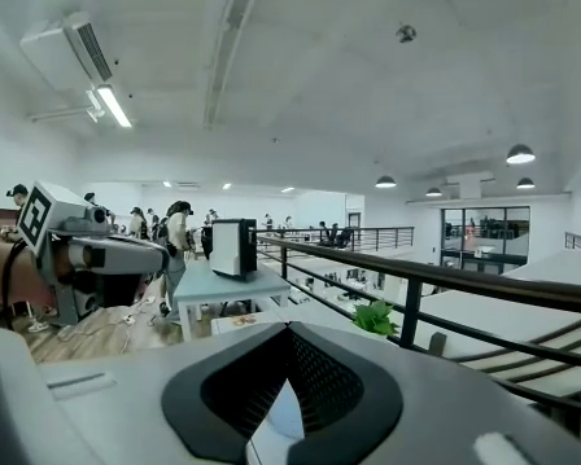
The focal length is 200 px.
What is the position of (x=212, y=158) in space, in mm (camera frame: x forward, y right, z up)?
(4073, -1783, 1669)

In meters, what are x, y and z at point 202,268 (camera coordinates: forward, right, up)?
(1.772, -0.842, -0.352)

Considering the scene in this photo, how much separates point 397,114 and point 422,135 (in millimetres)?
1160

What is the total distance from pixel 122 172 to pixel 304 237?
4.904 m

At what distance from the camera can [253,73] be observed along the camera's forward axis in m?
2.521

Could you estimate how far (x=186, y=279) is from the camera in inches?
56.54

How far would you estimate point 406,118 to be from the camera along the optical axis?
347.1 centimetres

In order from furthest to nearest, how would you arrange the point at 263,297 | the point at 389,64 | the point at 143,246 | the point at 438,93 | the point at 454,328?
the point at 438,93 → the point at 389,64 → the point at 263,297 → the point at 454,328 → the point at 143,246

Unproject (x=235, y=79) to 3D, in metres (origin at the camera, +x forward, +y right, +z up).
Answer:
(2.627, -0.915, 2.506)

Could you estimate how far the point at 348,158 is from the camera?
16.361 ft

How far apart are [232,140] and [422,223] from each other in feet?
23.170

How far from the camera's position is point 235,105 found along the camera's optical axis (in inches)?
130.74

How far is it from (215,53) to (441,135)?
16.656 ft

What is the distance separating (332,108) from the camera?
347.7 centimetres

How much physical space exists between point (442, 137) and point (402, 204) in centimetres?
275.0

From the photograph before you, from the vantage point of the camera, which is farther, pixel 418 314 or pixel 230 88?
pixel 230 88

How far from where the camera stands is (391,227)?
630.5 cm

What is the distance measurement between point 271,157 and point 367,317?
4.439 meters

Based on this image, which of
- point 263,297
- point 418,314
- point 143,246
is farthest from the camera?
point 263,297

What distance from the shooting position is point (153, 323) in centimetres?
196.2

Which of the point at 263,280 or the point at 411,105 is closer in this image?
the point at 263,280

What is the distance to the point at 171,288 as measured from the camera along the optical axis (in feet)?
6.930
